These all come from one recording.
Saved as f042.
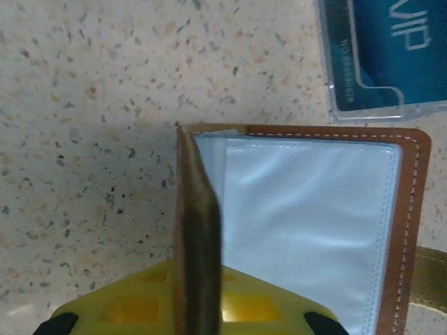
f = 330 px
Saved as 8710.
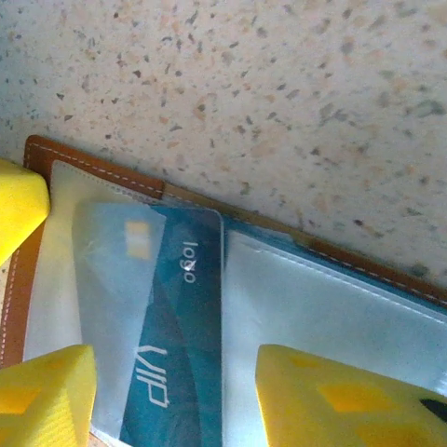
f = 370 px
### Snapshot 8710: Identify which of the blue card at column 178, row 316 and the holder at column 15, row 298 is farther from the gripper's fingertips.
The holder.

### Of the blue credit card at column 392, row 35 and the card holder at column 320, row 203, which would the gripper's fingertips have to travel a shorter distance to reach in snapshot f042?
The card holder.

